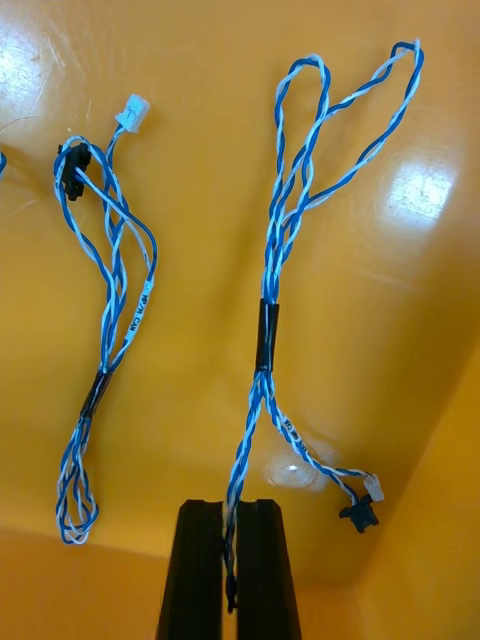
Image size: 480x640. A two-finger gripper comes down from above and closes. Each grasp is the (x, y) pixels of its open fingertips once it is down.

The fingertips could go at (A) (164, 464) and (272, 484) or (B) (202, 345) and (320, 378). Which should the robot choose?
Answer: B

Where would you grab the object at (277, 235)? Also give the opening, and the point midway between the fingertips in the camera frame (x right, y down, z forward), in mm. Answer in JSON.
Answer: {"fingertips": [[219, 304], [308, 314]], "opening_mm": 29, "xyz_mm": [10, -3, 126]}

